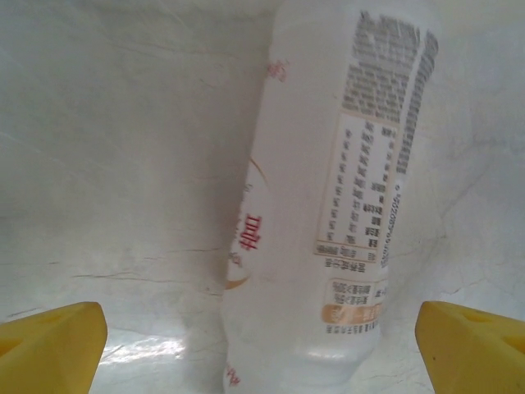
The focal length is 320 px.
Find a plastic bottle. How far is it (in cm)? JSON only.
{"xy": [350, 67], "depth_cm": 9.9}
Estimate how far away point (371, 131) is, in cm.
10.2
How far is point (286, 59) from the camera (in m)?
0.10
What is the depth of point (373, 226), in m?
0.11
